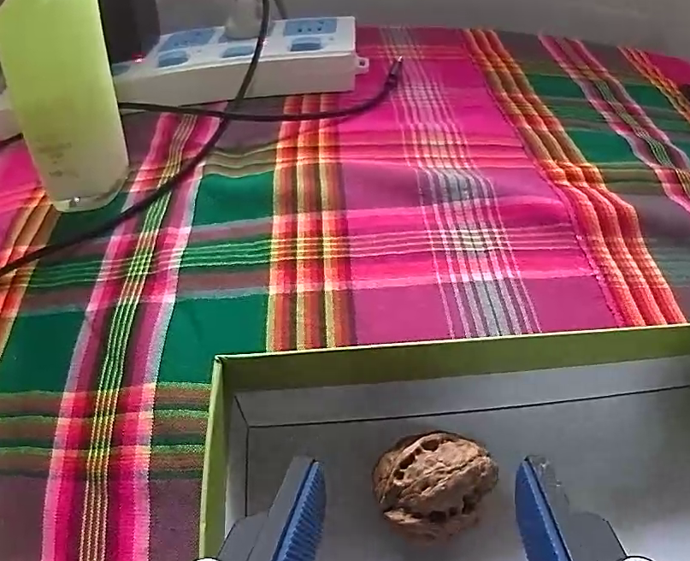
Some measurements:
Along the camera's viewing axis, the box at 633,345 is 0.132 m out.
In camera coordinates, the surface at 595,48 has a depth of 0.375 m.
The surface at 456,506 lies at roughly 0.113 m from the camera.
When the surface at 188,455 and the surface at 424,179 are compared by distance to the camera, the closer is the surface at 188,455.
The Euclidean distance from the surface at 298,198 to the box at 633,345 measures 0.147 m.
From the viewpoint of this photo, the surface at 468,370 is 0.135 m away.
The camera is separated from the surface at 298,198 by 0.224 m.
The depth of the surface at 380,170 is 0.236 m.
